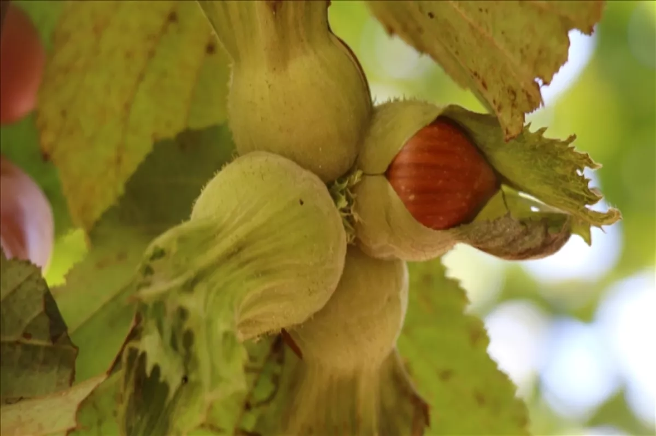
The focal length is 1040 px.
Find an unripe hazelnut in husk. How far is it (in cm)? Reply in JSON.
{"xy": [449, 187], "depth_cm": 14.9}
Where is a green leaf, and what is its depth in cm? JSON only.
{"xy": [132, 238], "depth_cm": 19.9}
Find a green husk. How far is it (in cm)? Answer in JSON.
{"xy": [499, 214], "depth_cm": 15.4}
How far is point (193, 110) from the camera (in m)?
0.208
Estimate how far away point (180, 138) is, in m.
0.203
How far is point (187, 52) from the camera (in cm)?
20.8
